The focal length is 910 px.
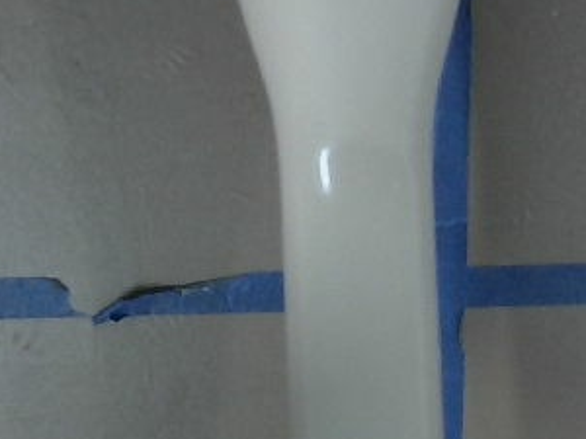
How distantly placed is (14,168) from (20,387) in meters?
0.053

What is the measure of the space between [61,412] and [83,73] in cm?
8.1

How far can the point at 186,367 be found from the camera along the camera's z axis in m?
0.208

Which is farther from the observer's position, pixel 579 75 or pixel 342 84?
pixel 579 75

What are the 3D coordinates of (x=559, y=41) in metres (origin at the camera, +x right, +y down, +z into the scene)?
(0.053, -0.035, 0.181)

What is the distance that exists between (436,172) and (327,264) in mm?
64

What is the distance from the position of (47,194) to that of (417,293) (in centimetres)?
9.6

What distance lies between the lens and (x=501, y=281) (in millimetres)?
198

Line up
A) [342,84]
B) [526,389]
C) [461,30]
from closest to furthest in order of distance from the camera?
1. [342,84]
2. [461,30]
3. [526,389]

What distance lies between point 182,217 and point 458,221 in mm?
59

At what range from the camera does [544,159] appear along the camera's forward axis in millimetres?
189

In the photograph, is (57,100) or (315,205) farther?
(57,100)

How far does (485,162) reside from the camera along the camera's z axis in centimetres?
18.9

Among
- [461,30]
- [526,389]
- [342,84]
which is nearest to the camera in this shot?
[342,84]

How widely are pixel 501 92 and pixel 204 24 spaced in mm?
61

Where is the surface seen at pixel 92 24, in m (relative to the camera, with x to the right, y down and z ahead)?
(-0.040, -0.039, 0.184)

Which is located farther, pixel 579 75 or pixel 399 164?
pixel 579 75

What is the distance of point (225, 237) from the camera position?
19.7 centimetres

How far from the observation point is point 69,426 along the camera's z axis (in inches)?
8.43

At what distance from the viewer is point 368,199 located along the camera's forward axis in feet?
0.435

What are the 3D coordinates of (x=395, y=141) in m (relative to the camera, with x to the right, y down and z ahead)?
(0.015, -0.011, 0.132)

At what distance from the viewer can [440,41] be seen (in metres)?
0.134

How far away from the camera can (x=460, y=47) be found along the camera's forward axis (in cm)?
18.2
